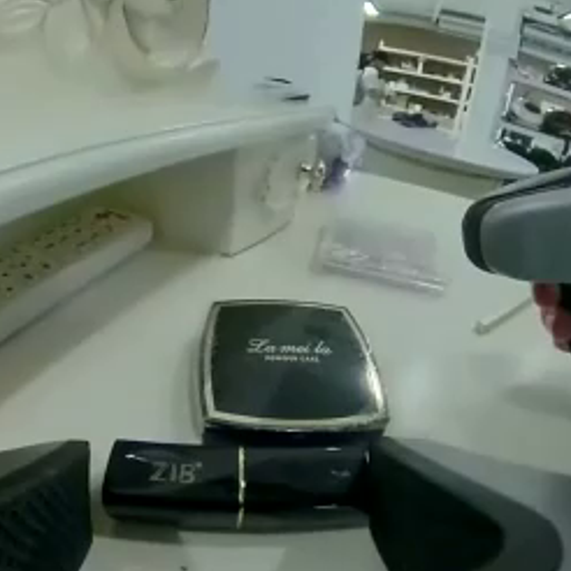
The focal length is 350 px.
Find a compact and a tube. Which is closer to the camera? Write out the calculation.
Compact: pixel (293, 367), depth ≈ 12.5 cm
Tube: pixel (235, 479), depth ≈ 9.6 cm
Comparison: 9.6 < 12.5
Answer: tube
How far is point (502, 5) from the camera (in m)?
2.053
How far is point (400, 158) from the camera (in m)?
0.776
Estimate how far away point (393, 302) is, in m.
0.195
